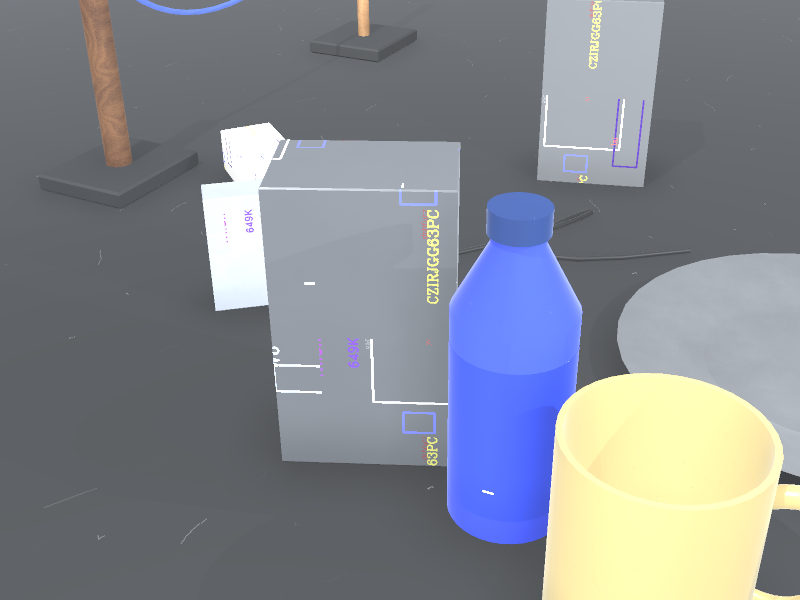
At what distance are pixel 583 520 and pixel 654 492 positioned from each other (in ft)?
0.31

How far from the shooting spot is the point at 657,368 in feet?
2.08

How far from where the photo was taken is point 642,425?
480 mm

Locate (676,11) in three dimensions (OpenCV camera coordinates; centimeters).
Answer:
(36.9, -38.5, 138.5)

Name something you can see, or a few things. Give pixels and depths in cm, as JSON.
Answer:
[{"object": "box", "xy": [361, 297], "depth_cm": 52.4}]

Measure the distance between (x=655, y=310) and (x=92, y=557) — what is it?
0.39 metres

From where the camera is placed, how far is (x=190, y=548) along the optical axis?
523 millimetres

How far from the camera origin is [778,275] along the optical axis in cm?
73.4

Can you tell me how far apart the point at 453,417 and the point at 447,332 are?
0.05m

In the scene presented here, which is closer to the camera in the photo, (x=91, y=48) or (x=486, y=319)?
(x=486, y=319)

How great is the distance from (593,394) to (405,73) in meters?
0.78

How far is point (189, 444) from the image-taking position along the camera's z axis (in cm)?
59.6

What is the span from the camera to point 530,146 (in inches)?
38.59

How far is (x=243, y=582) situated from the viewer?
0.50m

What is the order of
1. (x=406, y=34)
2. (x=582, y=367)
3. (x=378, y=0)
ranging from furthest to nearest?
(x=378, y=0) > (x=406, y=34) > (x=582, y=367)

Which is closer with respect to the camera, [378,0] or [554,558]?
[554,558]

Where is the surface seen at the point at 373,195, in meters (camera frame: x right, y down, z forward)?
(-0.013, -0.050, 0.495)

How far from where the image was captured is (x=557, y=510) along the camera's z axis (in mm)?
437
